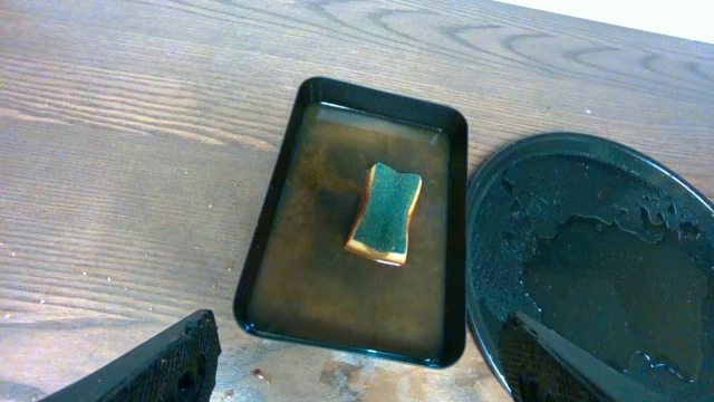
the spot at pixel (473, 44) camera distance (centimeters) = 51.7
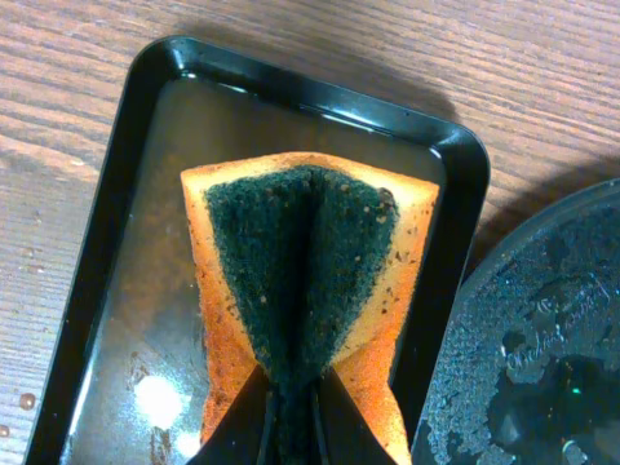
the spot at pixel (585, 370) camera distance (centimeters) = 27.6
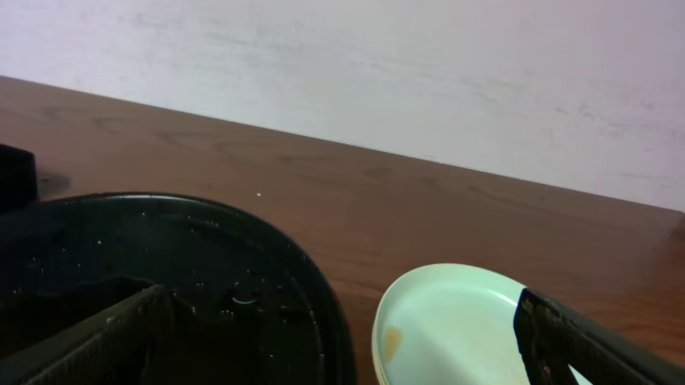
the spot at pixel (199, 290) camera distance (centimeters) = 29.1
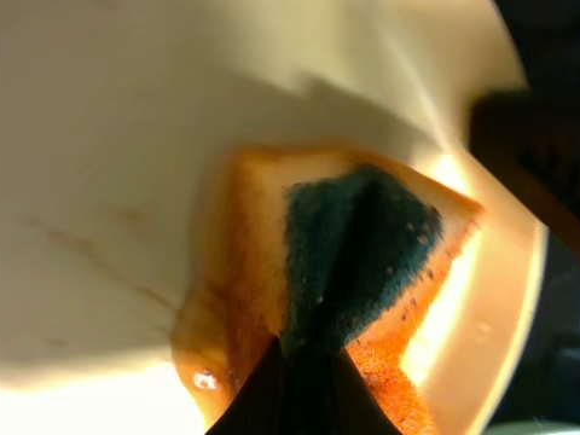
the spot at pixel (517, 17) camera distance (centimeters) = 9.7
